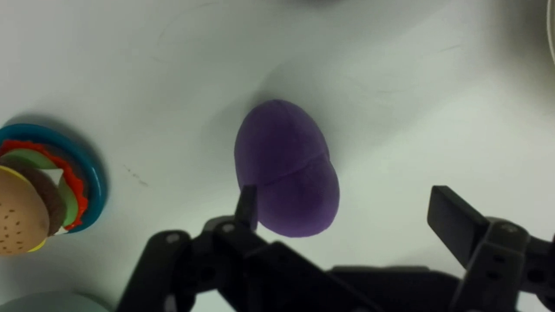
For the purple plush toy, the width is 0.058 m.
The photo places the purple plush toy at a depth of 0.176 m.
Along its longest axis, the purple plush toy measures 0.085 m.
